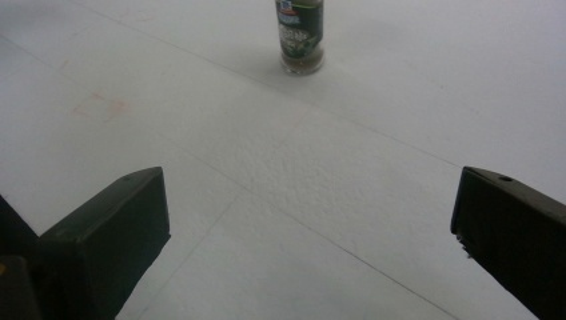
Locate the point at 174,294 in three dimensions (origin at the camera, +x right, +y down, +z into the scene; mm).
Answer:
(-65, 81, 173)

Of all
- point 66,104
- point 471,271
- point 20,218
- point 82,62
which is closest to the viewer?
point 471,271

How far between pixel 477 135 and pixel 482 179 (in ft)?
0.523

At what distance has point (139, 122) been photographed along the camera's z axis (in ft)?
0.831

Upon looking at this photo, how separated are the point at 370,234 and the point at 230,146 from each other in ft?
0.399

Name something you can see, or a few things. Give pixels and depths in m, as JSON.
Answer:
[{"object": "jar", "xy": [299, 34], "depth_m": 0.228}]

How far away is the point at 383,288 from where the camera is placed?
0.164 meters

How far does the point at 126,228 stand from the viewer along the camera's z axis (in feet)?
0.228

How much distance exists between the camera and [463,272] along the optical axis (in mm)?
164

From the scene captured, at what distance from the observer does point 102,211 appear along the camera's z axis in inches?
2.57

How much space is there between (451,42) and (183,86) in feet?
0.833

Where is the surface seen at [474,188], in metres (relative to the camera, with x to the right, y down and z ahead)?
(0.055, 0.008, 0.083)

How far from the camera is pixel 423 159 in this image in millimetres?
205

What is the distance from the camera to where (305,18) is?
0.217 meters

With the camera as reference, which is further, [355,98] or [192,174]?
[355,98]

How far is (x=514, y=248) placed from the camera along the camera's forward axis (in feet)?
0.235

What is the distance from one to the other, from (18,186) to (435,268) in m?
0.307

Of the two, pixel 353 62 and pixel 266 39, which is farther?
pixel 266 39
